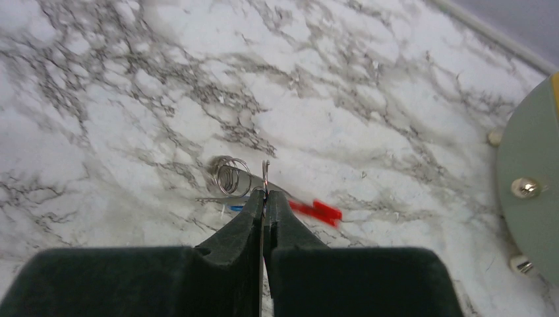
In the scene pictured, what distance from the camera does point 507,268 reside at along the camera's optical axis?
324 mm

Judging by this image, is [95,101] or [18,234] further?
[95,101]

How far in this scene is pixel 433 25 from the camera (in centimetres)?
40.7

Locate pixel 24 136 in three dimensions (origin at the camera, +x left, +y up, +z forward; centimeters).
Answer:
(26.1, 2.5, 28.7)

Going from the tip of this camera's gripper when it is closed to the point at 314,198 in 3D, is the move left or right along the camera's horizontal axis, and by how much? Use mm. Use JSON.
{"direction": "right", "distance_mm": 43}

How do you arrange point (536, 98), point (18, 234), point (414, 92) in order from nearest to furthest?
point (18, 234) < point (536, 98) < point (414, 92)

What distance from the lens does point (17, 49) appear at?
310 mm

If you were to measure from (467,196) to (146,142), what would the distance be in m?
0.38

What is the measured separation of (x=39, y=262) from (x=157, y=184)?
27.9cm

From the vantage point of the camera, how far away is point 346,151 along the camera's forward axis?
1.095ft

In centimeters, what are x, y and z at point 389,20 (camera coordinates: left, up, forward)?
(-15.2, 19.6, 39.7)

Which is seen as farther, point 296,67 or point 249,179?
point 296,67

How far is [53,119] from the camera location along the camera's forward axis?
0.30 metres

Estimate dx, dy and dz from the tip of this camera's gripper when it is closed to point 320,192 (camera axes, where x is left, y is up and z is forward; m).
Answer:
(-0.050, -0.017, 0.167)

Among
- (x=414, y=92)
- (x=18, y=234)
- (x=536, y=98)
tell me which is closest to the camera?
(x=18, y=234)

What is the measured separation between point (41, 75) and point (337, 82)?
0.34m

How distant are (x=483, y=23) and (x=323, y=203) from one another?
0.38 metres

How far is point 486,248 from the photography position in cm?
32.7

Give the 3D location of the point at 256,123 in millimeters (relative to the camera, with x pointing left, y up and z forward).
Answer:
(28, 42, 327)

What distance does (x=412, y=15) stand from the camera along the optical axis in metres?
0.41

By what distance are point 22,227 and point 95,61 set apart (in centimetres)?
18.6

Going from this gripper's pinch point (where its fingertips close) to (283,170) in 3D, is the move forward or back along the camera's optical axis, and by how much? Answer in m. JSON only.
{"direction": "forward", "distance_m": 0.168}

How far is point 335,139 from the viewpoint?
1.104 ft

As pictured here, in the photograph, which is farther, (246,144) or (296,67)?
(296,67)

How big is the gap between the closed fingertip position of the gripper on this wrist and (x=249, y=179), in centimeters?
16.1

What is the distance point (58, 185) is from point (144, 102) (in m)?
0.12

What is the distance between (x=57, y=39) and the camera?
1.047ft
